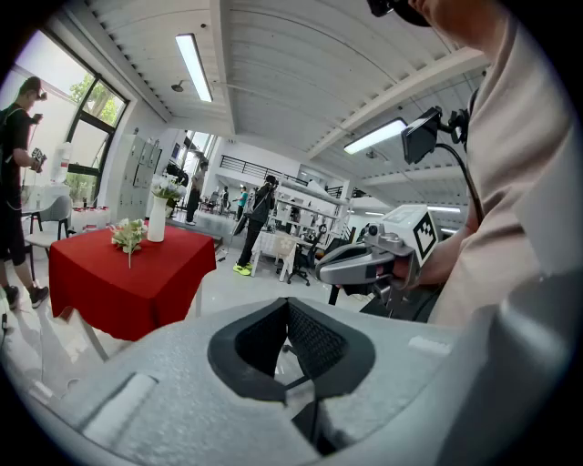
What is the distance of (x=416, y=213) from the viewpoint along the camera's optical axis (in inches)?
6.11

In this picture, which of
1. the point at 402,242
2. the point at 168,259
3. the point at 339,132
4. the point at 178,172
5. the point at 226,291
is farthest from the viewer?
the point at 178,172

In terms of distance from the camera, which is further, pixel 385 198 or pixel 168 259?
pixel 385 198

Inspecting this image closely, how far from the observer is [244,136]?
2.943 metres

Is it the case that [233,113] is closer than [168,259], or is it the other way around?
[168,259]

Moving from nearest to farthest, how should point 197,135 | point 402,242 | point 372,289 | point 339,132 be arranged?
point 402,242 → point 372,289 → point 339,132 → point 197,135

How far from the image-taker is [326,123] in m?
2.072

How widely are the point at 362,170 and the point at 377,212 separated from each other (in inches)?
80.15

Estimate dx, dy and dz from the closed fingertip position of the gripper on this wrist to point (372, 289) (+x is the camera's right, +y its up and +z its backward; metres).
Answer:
(0.131, -0.046, -0.089)

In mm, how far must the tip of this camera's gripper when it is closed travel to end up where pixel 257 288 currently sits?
2056

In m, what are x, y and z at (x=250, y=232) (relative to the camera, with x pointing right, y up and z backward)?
(-0.628, -0.034, -2.254)

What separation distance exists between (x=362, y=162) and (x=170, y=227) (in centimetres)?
387.7

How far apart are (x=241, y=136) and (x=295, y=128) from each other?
139.0 cm

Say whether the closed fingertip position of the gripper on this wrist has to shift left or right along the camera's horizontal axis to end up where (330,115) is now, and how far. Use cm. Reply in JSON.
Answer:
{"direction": "right", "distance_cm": 68.0}

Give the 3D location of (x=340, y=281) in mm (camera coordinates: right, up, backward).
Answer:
(67, -66, -166)

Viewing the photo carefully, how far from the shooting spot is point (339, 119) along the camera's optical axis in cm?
187.6

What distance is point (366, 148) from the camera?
2.425 meters

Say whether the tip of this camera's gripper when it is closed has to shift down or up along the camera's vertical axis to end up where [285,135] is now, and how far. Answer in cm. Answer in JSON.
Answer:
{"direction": "up", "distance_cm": 225.8}

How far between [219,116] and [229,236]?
3.050 m

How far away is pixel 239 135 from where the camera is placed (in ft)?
9.513

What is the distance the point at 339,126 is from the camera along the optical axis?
1816mm

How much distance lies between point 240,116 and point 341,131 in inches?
82.41

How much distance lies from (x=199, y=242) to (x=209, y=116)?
11.250ft

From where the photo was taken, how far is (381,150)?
7.554 ft

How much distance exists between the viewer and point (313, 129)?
7.786 feet

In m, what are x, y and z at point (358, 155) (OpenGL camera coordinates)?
(1.620, 1.754, -2.772)

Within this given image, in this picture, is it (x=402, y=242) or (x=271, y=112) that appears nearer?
(x=402, y=242)
